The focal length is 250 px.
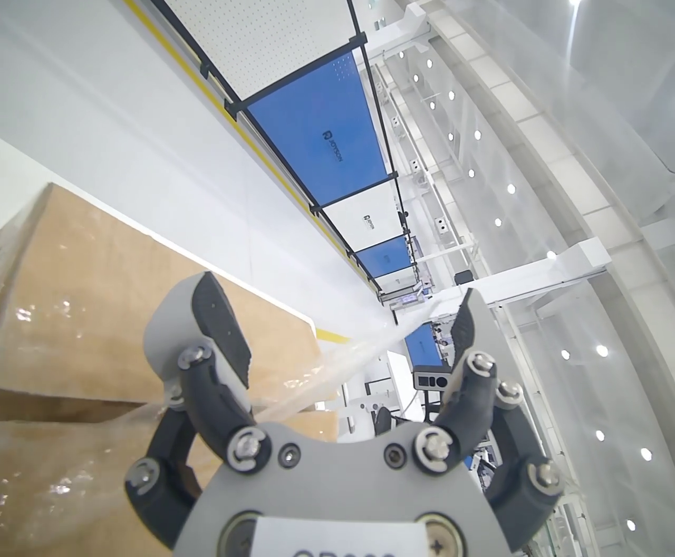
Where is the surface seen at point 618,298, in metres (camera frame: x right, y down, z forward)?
(4.224, 0.314, 3.564)

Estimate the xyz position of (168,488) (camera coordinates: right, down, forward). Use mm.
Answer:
(-45, 54, 61)

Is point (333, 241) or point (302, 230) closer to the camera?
point (302, 230)

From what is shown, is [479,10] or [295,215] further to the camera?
[479,10]

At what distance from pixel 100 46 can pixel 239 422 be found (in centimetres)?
179.9

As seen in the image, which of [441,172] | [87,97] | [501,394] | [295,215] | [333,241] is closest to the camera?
[501,394]

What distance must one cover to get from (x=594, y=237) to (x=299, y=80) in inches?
182.70

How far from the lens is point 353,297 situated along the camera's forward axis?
3677 mm

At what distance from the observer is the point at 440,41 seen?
232.68 inches

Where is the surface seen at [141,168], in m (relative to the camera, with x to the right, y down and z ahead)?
(-0.900, -0.491, 1.075)

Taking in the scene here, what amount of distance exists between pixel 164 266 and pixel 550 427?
724.1cm

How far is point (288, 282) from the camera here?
203.4 centimetres

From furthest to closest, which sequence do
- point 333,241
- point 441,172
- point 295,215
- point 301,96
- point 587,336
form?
point 441,172 > point 587,336 > point 333,241 > point 295,215 > point 301,96

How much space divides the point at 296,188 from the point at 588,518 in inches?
319.57

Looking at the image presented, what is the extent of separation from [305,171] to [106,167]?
185.8 centimetres

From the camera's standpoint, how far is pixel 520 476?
61 millimetres

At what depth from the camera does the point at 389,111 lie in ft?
21.557

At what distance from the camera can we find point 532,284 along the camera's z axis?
14.455 feet

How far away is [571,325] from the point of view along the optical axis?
15.121 feet

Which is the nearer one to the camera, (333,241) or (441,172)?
(333,241)

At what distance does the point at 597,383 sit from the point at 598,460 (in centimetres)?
163.2

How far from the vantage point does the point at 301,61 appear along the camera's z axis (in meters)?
1.745

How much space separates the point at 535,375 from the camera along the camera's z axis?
5.145 m
